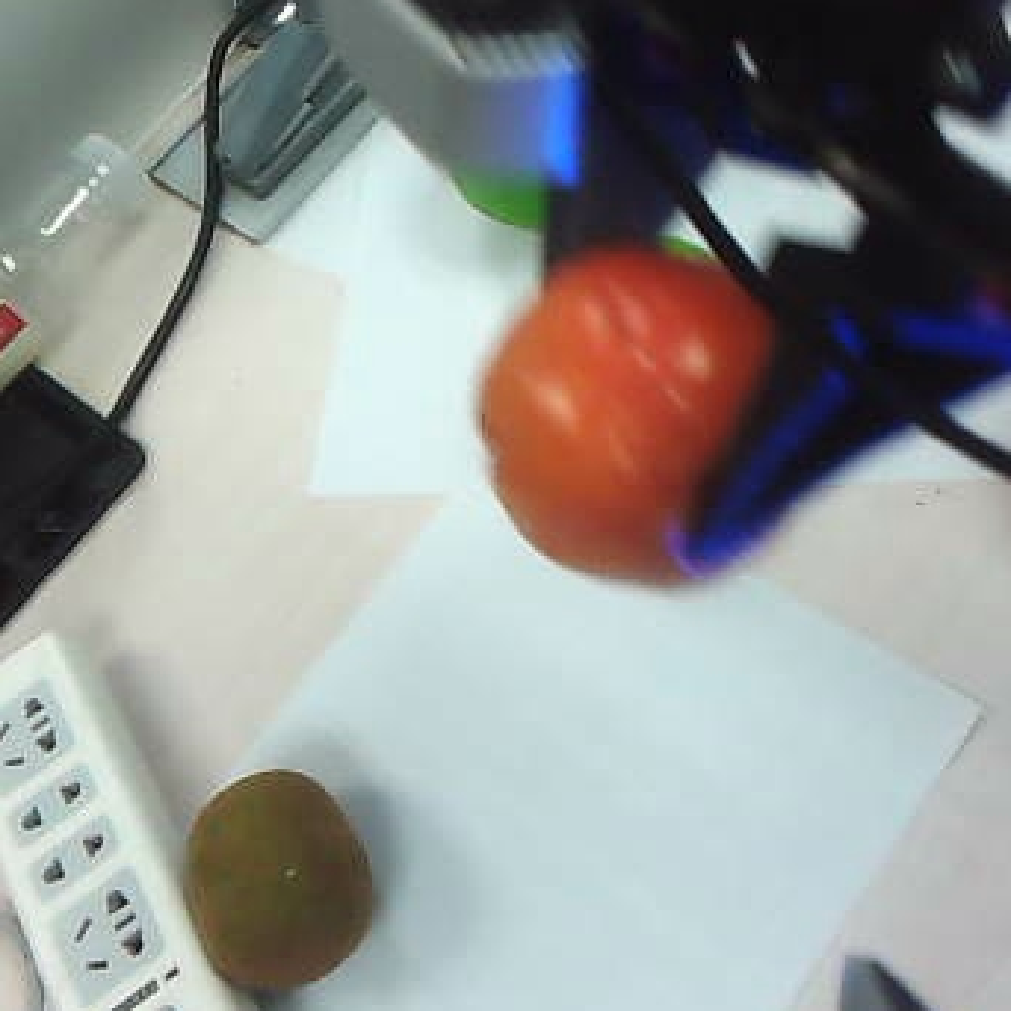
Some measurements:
(1) Tell me the width of the kiwi at (x=279, y=879) in the real world. Give it in meters.
Solution: 0.059
